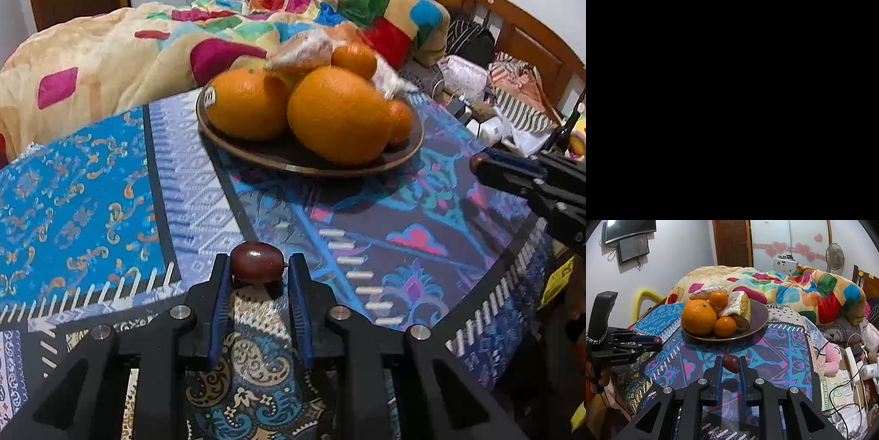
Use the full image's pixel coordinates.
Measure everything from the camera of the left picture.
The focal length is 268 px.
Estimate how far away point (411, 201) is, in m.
0.16
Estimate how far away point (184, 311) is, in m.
0.08
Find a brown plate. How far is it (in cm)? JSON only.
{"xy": [303, 164], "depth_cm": 16.6}
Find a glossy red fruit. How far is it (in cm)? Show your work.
Pixel: (255, 263)
Edge pixels: (257, 284), (258, 241)
Span in pixels = sqrt((258 - 257)^2 + (284 - 241)^2) = 43 px
Physical span: about 2.0 cm
Depth = focal length * physical span / span in pixels = 268 * 2.0 / 43 = 12.5 cm
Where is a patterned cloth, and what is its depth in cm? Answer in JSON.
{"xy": [87, 192], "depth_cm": 17.0}
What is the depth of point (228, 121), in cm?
16.7
